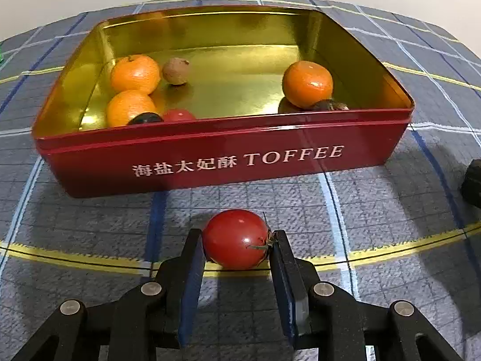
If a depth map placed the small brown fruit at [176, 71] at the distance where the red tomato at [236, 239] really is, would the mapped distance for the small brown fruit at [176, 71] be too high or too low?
Too low.
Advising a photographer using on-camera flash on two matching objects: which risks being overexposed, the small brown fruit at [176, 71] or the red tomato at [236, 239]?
The red tomato.
